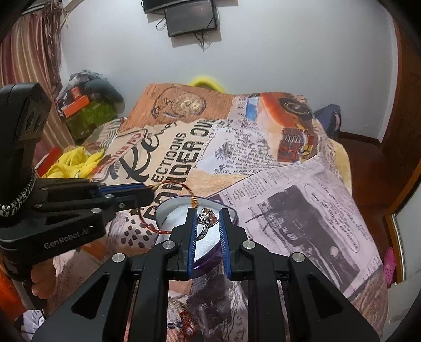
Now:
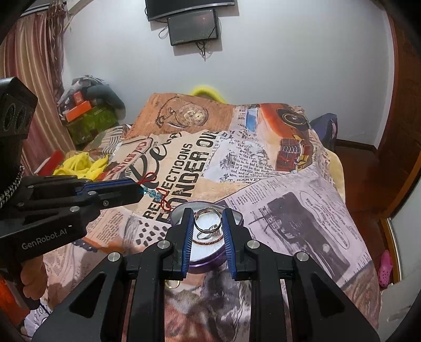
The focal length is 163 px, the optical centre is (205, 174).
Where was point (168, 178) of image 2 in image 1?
[158, 170]
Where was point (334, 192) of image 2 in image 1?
[341, 186]
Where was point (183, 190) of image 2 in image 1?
[174, 183]
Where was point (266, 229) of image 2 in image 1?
[266, 228]
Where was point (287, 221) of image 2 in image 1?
[291, 220]
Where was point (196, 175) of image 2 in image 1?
[189, 166]
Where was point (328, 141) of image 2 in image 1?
[331, 133]
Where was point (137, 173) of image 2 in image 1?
[127, 165]
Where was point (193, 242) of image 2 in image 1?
hidden
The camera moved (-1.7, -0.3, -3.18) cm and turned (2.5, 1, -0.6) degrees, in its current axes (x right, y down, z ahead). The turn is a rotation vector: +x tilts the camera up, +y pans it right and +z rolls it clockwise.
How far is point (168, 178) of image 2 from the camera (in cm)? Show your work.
Match in image 1: (158, 170)
Lens distortion: small
With the camera's turn undone = (158, 170) rotated by (-2.5, -1, 0.6) degrees = (155, 177)
Parallax in x = 155 - 168 = -13 px
Pixels from centre = 155 - 205 = -50 px
Depth = (focal length * move right - pixels from centre * move ahead) / parallax = (163 * (-1.7) - (-50) * (-3.18)) / (-13) = (-277.1 - 159) / (-13) = -436.1 / (-13) = 33.5 cm
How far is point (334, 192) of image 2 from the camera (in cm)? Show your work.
Match in image 1: (341, 186)
Lens distortion: too large to triangulate
Estimated depth ~ 27.3 cm
